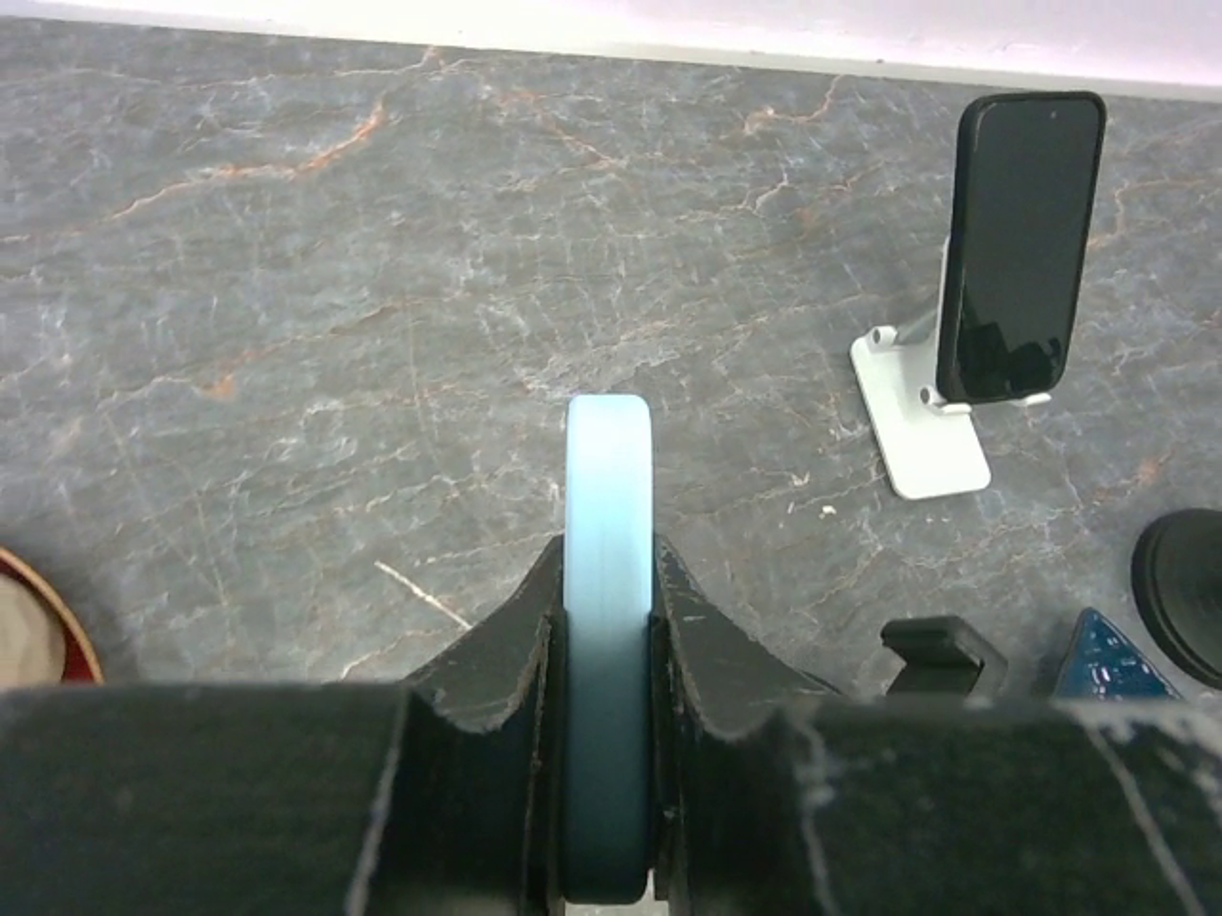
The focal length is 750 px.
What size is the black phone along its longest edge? 148 millimeters
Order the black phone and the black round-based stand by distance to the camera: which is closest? the black phone
